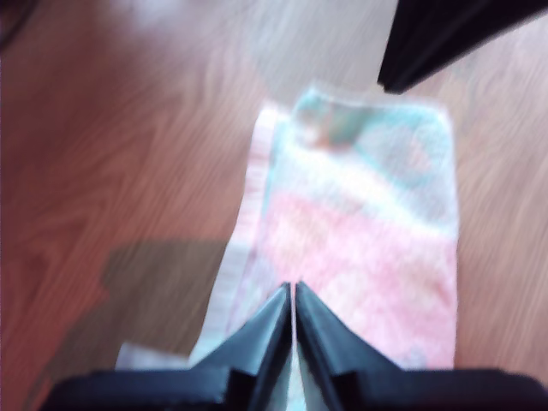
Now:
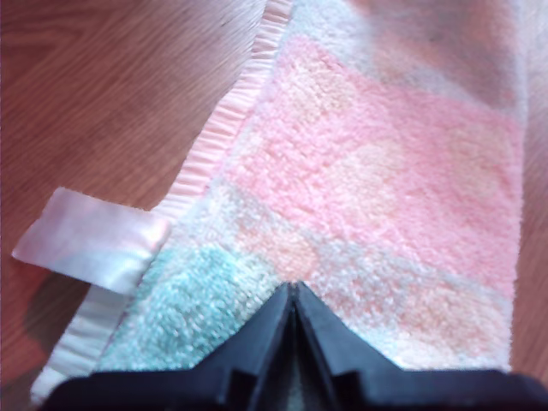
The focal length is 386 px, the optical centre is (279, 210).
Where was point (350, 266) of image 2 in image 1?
hidden
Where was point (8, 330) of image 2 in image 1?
out of view
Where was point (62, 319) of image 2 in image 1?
out of view
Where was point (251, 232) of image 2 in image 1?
hidden
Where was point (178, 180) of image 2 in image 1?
[206, 322]
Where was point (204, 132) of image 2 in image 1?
[216, 275]
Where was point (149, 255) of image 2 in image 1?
hidden
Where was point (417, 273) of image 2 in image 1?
hidden
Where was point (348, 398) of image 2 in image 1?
on the gripper
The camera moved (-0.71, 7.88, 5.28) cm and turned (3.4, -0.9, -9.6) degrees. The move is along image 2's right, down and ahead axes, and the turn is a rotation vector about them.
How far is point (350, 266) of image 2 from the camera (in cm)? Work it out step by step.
Match in image 1: hidden, so can't triangulate
Depth ≈ 13.6 cm
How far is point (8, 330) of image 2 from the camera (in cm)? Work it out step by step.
Match in image 1: out of view, so can't triangulate
Depth ≈ 12.6 cm
